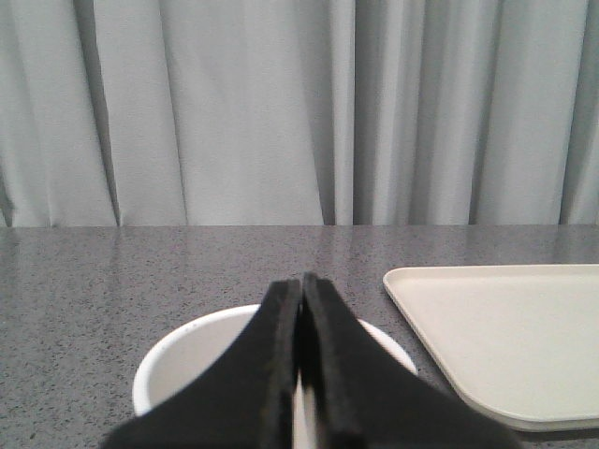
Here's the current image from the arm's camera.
**Question:** what is distance of the white mug at x=192, y=351 to the camera
A. 869 mm B. 187 mm C. 521 mm D. 312 mm
**Answer:** B

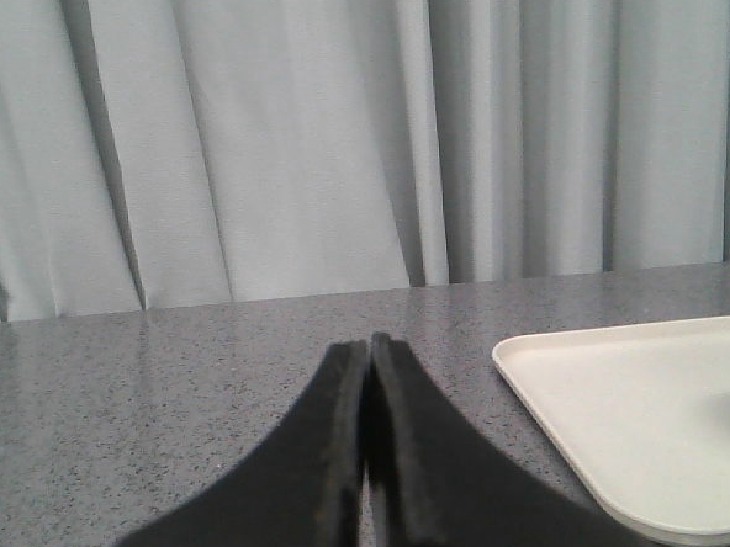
**Question:** what is distance of the spot at pixel x=461, y=403 to the camera
A. 388 mm B. 661 mm
**Answer:** A

